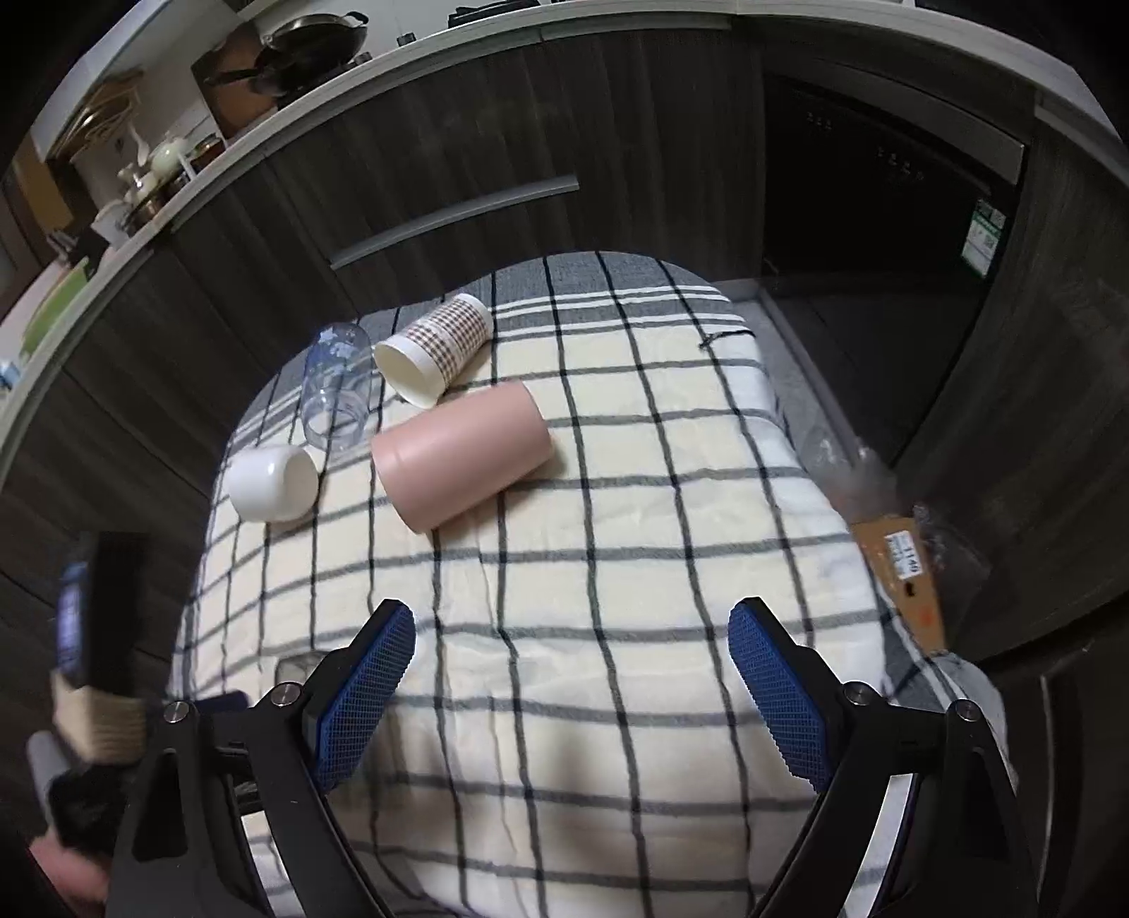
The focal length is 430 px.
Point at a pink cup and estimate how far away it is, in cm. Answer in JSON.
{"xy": [456, 454], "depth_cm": 25.2}
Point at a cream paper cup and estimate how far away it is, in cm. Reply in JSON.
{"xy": [421, 358], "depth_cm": 31.2}
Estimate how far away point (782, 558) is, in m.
0.233
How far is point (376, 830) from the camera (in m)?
0.185
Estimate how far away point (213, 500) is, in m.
0.377
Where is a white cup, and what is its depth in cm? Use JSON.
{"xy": [272, 482], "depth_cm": 28.3}
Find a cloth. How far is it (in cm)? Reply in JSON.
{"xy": [574, 750], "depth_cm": 20.2}
